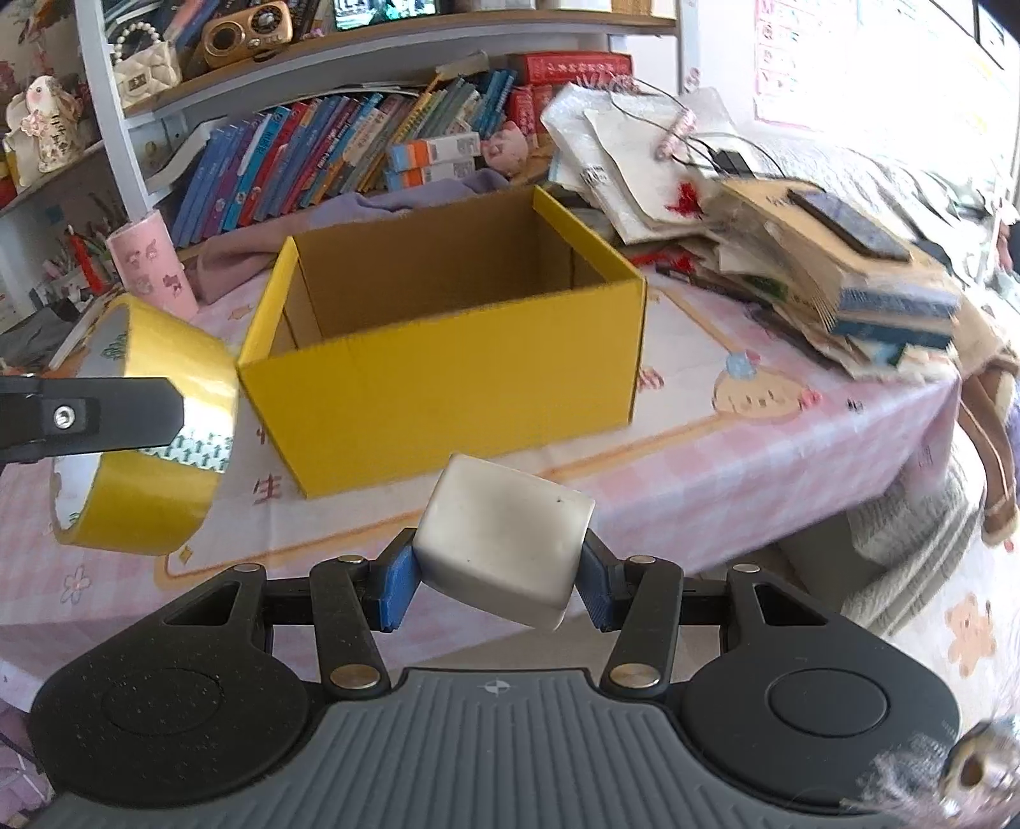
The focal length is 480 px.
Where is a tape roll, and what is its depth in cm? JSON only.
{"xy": [143, 502], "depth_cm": 10.6}
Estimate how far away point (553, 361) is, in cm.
27.6
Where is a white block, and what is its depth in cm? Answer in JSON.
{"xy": [501, 536], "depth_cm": 12.0}
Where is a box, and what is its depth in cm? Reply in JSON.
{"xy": [479, 326], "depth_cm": 24.7}
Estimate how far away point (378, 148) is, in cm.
66.9
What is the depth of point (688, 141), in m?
0.53
